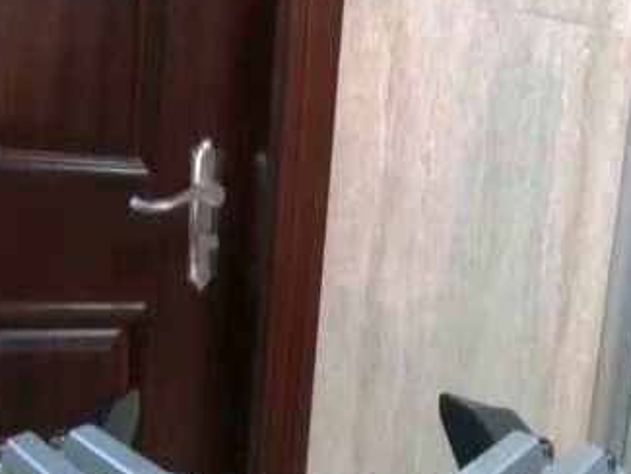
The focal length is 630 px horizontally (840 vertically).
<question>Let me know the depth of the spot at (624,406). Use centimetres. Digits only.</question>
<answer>95.6</answer>
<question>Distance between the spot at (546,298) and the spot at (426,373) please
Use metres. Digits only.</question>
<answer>0.203</answer>
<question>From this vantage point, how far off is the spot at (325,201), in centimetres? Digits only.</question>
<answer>74.8</answer>
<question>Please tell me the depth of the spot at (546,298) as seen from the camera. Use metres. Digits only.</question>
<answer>0.927</answer>
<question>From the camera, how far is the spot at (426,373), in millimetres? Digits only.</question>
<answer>863</answer>
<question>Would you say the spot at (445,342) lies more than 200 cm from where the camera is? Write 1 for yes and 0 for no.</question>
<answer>0</answer>
